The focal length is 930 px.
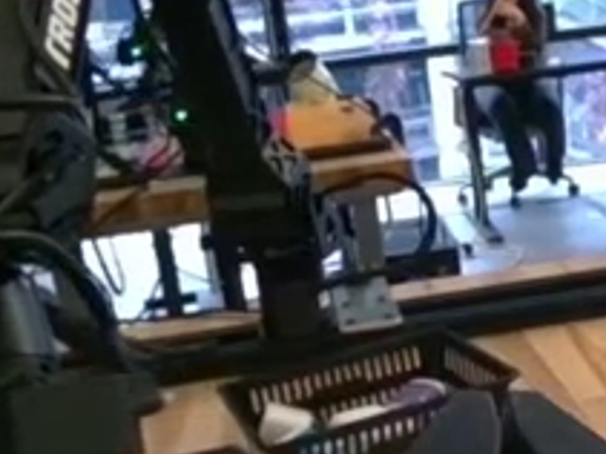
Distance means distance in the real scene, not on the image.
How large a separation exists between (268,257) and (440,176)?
3728 millimetres

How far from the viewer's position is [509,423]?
9.5 cm

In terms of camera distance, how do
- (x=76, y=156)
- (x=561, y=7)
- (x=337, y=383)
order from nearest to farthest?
(x=76, y=156)
(x=337, y=383)
(x=561, y=7)

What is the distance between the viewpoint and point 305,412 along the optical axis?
0.57 metres

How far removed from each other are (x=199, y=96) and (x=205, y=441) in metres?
0.23

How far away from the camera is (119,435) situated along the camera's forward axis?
13.84 inches

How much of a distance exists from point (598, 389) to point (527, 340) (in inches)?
4.64

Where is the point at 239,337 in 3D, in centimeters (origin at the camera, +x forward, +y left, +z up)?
(77.4, 4.9, -9.1)

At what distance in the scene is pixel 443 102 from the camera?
14.221 ft

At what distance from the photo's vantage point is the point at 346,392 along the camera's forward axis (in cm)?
61.2

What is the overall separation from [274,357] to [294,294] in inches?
2.07

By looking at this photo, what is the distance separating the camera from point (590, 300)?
0.74 m

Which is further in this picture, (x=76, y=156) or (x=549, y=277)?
(x=549, y=277)

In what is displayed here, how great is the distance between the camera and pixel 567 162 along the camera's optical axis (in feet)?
14.24

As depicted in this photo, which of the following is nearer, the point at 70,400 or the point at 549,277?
the point at 70,400

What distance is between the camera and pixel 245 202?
0.70 m

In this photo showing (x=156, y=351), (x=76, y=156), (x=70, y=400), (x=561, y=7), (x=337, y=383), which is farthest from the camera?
(x=561, y=7)

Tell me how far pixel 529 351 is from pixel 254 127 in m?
0.26

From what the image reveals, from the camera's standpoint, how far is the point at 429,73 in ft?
14.14

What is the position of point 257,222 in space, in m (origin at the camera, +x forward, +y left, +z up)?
(0.713, 0.032, 0.003)

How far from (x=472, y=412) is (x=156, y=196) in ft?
5.52

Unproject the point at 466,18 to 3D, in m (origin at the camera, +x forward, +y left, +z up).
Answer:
(4.258, -0.757, 0.947)
